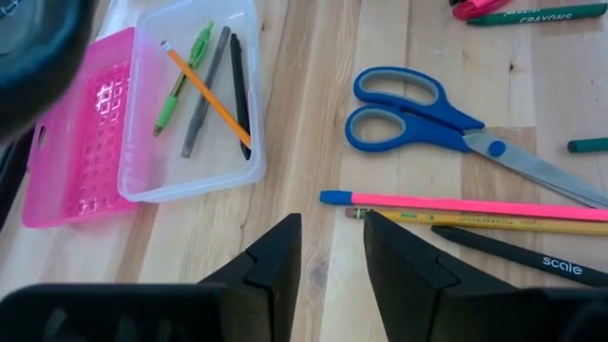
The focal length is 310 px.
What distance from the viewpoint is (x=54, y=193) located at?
329 millimetres

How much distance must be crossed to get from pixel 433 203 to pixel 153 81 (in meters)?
0.30

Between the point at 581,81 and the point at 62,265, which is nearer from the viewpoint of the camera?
the point at 581,81

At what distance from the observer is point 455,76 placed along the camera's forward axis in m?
0.24

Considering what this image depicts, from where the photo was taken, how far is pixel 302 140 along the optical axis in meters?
0.27

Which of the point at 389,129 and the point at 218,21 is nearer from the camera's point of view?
the point at 389,129

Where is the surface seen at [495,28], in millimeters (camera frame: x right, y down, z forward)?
(150, -115, 242)

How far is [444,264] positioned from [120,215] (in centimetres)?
32.6

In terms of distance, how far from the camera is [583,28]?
221 mm

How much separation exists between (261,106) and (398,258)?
228 millimetres

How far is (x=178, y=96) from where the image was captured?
1.040 ft

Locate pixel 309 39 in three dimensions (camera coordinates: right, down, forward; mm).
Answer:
(3, -132, 299)

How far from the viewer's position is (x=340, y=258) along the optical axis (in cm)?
22.6

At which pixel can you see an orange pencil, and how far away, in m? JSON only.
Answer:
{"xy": [203, 94], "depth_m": 0.299}

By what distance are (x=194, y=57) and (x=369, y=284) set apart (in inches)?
11.11

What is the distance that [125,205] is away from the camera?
0.29 metres

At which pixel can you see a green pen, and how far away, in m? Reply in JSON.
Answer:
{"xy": [167, 111], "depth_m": 0.310}

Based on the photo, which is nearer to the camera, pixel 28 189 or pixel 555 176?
pixel 555 176

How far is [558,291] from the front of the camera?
0.04 meters

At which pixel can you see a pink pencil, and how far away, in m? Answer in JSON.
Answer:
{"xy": [475, 204], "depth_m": 0.203}
